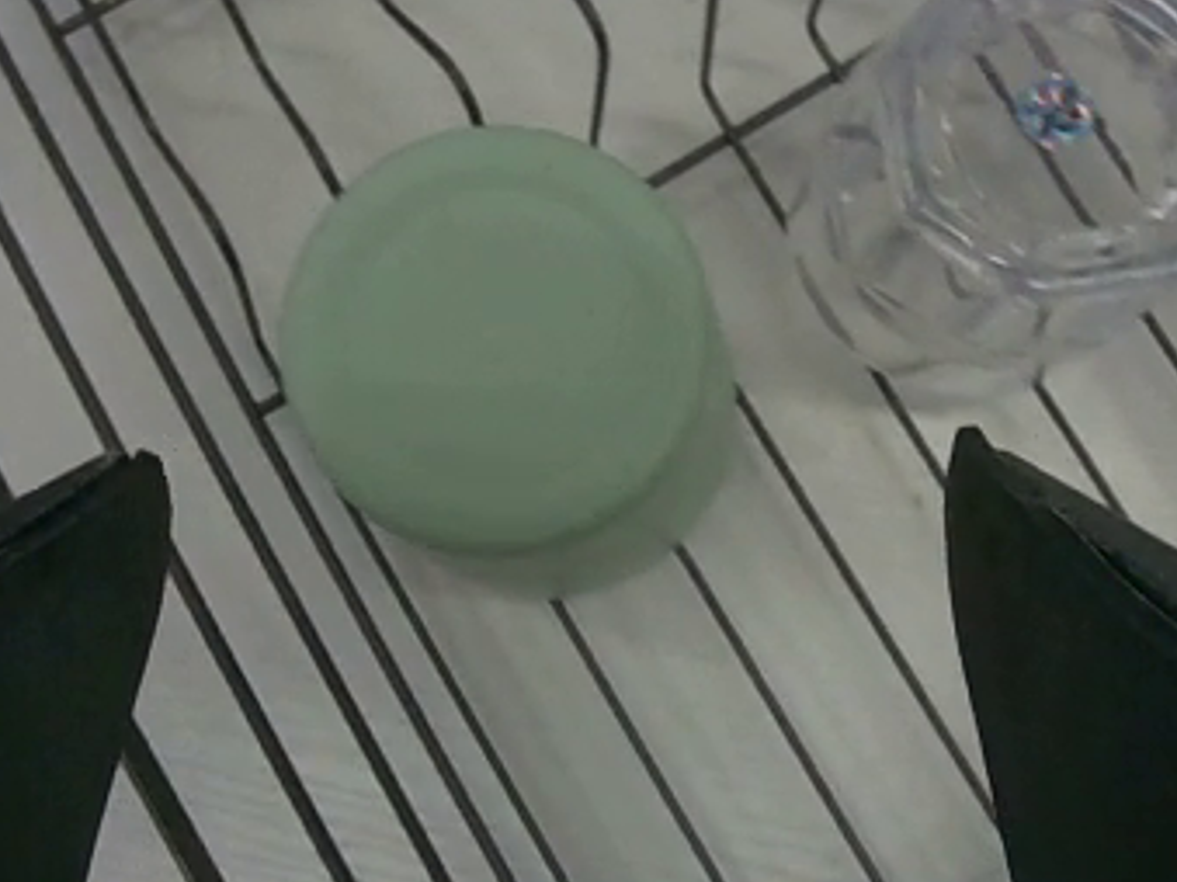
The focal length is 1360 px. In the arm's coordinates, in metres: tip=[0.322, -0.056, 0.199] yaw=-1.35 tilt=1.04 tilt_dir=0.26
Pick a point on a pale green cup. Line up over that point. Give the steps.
Pale green cup: pixel (505, 366)
Going straight down, the gripper lands at: (566, 567)
Offset right in the image ~ -0.008 m
Offset up in the image ~ 0.025 m
Image right, in the arm's axes = (cos(yaw), sin(yaw)) = (cos(-1.35), sin(-1.35)) = (0.219, -0.976)
Image up, in the arm's axes = (-sin(yaw), cos(yaw)) = (0.976, 0.219)
Move = offset right * image right + offset up * image up = -0.008 * (0.219, -0.976) + 0.025 * (0.976, 0.219) = (0.023, 0.013) m
Goal = tip + move = (0.322, -0.056) + (0.023, 0.013) = (0.345, -0.043) m
Distance to move = sqrt(0.023**2 + 0.013**2) = 0.026 m
Lined up to begin with (within 0.02 m)? 0.026 >= 0.02, so no
